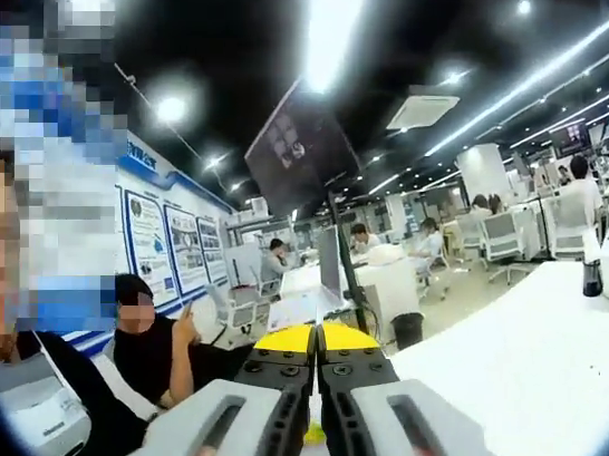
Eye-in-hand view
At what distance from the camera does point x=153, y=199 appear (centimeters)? Around 213.9cm.
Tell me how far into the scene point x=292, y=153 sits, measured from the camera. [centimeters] Around 77.6cm.
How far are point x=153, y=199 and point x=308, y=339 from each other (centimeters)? Around 263.8cm.
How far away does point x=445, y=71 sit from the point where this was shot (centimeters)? Around 200.3cm.
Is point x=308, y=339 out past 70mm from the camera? Yes.
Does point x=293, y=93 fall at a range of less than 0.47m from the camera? No.
